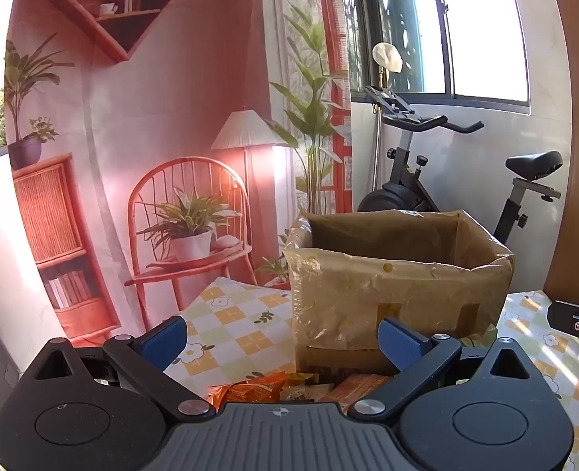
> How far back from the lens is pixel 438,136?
1340 mm.
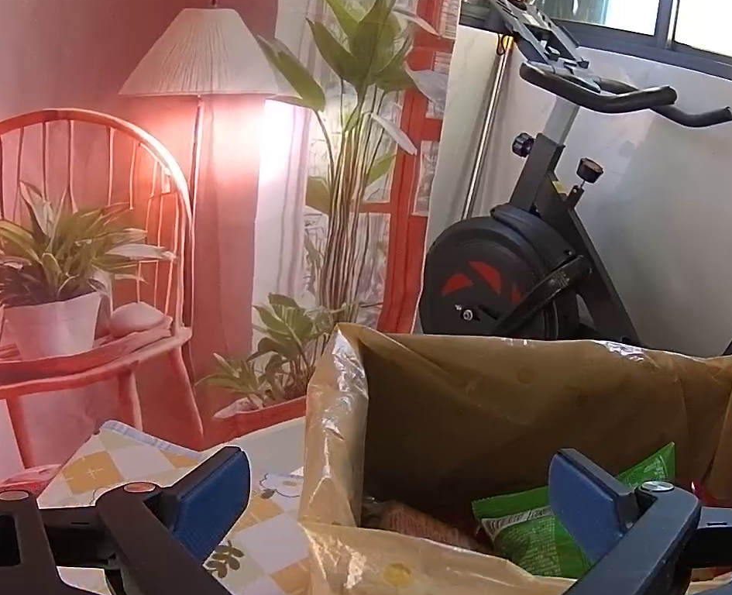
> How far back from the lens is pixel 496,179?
1545 mm.
